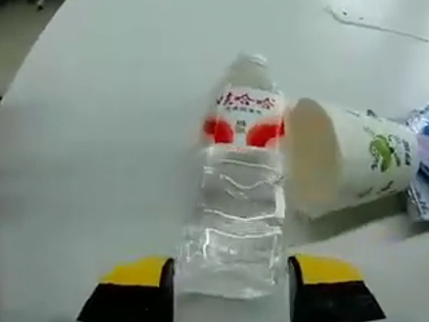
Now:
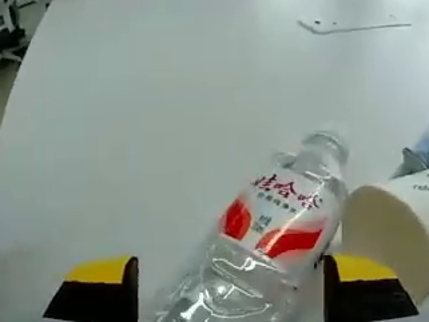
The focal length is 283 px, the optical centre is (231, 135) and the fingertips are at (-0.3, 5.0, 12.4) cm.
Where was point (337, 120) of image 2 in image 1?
[325, 84]
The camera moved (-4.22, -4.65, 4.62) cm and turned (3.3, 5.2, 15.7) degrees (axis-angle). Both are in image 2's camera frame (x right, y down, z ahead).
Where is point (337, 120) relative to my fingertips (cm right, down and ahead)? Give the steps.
Match in image 1: (325, 84)
Lens distortion: small
Corrected for the turn = (325, 84) rotated by (-3.3, -5.2, -15.7) degrees = (282, 82)
Parallax in x = 282 − 337 = -55 px
Pixels from centre = 282 − 231 = 51 px
Depth = (focal length × move right − pixels from centre × move ahead) ÷ parallax = (283 × (-4.22) − 51 × 4.62) ÷ (-55) = (-1194.26 − 235.62) ÷ (-55) = -1429.88 ÷ (-55) = 26.0 cm
Right of the camera ≈ 10.2 cm
Down from the camera ≈ -1.4 cm
From the fingertips = (right, down, depth) − fingertips = (10.2, -1.4, 26.0) − (-0.3, 5.0, 12.4) = (10.5, -6.4, 13.6) cm
Would the fingertips close on that exact spot? no
